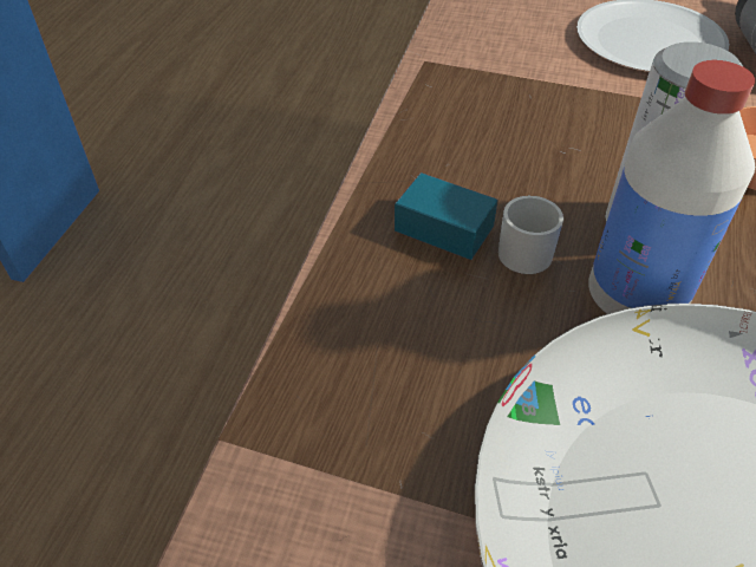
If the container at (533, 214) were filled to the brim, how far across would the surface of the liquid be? ~34 millimeters
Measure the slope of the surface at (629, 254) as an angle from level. ~90°
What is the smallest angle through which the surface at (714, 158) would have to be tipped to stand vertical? ~32°
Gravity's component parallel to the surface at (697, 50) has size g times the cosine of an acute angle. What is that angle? ~90°
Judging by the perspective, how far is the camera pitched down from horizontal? ~47°
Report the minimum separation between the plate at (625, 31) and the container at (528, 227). ~244 millimeters
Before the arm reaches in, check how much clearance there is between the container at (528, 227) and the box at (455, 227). ~11 millimeters
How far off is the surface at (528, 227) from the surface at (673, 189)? ~137 millimeters
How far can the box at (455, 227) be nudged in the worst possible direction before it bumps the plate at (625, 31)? ~249 millimeters
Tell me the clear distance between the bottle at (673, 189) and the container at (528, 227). ~27 millimeters
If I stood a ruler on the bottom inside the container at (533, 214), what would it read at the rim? ~31 millimeters
